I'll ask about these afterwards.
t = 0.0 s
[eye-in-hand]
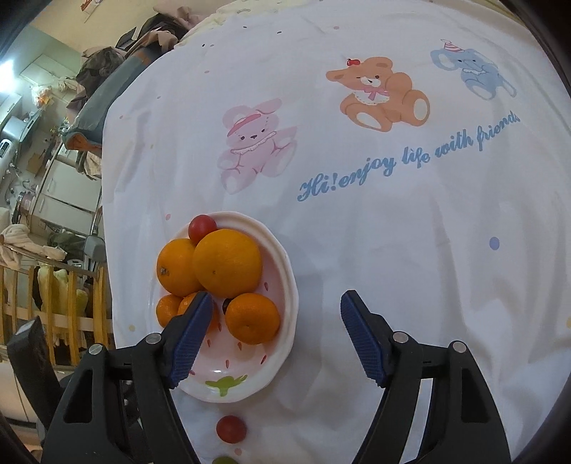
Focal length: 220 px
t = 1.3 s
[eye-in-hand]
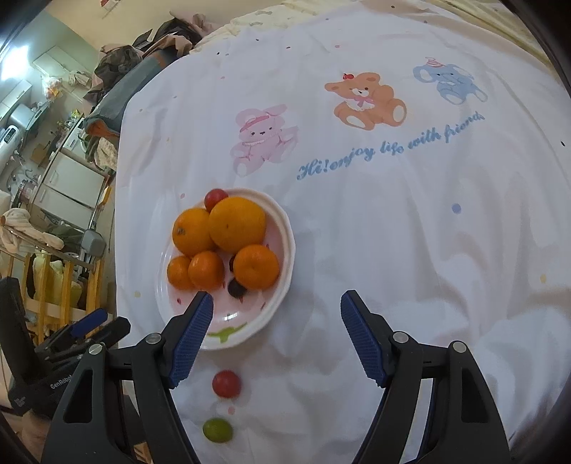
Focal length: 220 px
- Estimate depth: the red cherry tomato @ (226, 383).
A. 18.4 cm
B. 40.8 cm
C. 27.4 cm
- A. 18.4 cm
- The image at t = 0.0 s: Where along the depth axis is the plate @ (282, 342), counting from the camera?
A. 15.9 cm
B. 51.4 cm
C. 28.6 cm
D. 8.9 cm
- A. 15.9 cm
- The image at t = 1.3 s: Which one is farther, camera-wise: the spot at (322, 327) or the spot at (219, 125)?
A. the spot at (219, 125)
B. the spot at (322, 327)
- A. the spot at (219, 125)
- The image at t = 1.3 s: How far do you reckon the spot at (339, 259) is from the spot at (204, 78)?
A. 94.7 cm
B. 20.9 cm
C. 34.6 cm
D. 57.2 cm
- D. 57.2 cm
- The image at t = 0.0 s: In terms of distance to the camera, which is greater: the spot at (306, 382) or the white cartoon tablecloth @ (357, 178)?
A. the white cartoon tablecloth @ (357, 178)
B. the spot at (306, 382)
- A. the white cartoon tablecloth @ (357, 178)
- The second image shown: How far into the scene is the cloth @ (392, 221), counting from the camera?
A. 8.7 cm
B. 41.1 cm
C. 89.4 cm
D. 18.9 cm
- D. 18.9 cm
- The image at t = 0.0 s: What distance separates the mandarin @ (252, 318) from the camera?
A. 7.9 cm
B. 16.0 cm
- B. 16.0 cm
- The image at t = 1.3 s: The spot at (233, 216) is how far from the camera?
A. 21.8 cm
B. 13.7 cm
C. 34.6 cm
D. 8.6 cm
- A. 21.8 cm
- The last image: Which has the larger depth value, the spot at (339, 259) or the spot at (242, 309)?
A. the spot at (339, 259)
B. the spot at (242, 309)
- B. the spot at (242, 309)
